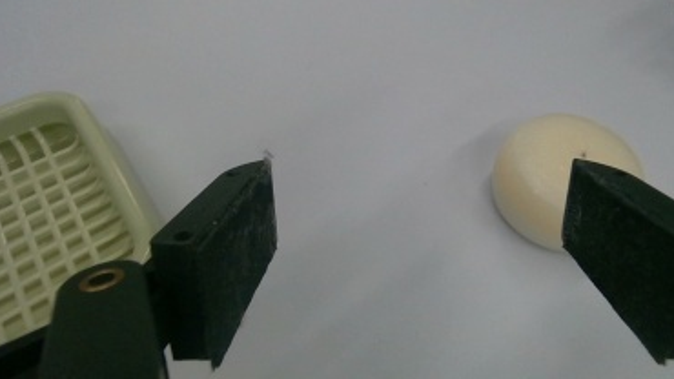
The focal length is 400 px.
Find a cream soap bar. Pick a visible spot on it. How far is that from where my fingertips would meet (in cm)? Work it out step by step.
Where the fingertips would meet: pixel (412, 186), depth ~ 11.4 cm
Cream soap bar: pixel (551, 172), depth ~ 17.7 cm
Forward = object depth - fingertip depth = 17.7 - 11.4 = 6.3 cm
Right of the fingertips ~ 6.7 cm
Down from the fingertips ~ -0.2 cm
Straight-line distance = sqrt(forward**2 + right**2 + down**2) = sqrt(6.3**2 + 6.7**2 + (-0.2)**2) = 9.2 cm
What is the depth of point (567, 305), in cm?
17.5
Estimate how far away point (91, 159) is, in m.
0.175
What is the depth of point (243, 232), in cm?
7.8
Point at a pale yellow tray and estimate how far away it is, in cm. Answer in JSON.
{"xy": [50, 206], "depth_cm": 17.0}
